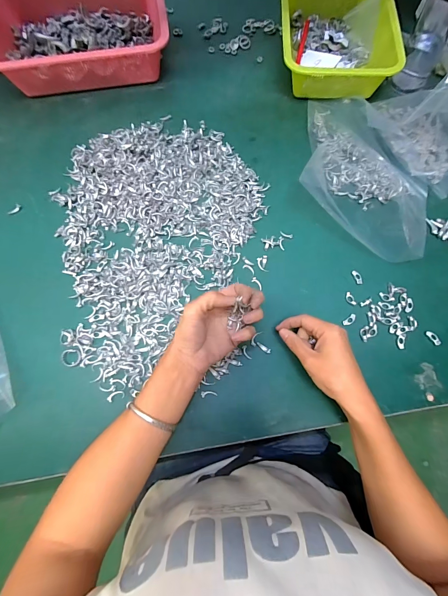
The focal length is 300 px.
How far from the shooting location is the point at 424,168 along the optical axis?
482mm

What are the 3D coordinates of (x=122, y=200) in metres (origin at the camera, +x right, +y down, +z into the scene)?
(-0.157, -0.151, 0.470)

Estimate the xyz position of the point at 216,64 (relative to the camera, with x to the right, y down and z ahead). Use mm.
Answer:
(-14, -449, 575)

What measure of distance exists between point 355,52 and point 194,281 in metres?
0.544

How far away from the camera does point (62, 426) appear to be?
1.352ft

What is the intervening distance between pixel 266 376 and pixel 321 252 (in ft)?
0.655

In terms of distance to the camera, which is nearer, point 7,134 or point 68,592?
point 68,592

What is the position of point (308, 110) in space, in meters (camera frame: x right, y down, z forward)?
(0.151, -0.335, 0.532)

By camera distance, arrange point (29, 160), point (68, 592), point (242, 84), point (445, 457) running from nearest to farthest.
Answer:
point (68, 592)
point (29, 160)
point (242, 84)
point (445, 457)

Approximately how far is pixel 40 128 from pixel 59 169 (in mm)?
99

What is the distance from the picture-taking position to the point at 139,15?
592 millimetres

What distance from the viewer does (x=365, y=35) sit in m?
0.571

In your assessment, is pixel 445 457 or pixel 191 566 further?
pixel 445 457

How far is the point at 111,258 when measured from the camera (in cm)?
45.4

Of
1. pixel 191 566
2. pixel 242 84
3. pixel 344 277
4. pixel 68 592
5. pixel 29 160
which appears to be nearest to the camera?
pixel 191 566

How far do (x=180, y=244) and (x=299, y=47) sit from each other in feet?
1.524

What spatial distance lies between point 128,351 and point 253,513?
242 millimetres

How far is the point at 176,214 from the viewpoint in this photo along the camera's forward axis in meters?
0.468

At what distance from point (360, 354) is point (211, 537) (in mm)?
282

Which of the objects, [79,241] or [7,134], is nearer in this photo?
[79,241]

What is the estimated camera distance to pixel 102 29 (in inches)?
22.08

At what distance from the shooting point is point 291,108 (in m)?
0.538

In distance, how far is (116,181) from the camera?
0.476 metres
